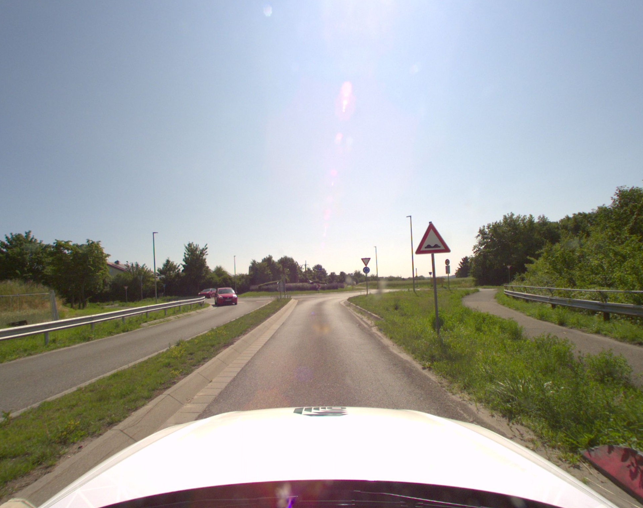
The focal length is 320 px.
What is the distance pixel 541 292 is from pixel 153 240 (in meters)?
35.0

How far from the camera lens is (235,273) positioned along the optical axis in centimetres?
6390

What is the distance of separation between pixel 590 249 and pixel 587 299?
6.07 meters

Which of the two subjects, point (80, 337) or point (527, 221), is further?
point (527, 221)

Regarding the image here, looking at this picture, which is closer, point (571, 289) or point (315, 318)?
point (315, 318)

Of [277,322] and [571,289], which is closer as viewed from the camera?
[277,322]

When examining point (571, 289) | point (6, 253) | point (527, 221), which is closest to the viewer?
point (571, 289)

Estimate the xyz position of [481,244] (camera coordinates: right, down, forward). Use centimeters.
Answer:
(3041, -159, 6227)

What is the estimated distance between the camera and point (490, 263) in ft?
196

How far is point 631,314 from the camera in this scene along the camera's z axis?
30.8 feet

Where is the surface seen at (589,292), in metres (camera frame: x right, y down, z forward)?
(10.23, 1.50, 12.43)

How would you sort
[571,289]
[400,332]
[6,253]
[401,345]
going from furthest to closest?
[6,253]
[571,289]
[400,332]
[401,345]

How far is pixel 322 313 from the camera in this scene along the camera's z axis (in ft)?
48.7

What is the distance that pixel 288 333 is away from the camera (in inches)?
334

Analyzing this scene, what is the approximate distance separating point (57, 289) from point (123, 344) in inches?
1682

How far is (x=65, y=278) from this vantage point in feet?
110

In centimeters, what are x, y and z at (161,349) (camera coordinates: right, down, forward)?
(-290, 172, 562)

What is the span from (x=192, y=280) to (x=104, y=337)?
182 feet

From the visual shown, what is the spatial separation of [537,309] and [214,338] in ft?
42.1

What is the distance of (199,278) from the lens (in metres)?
61.5

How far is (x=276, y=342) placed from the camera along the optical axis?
7.10 m

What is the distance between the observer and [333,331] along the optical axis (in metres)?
8.66

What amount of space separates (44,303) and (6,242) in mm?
21800
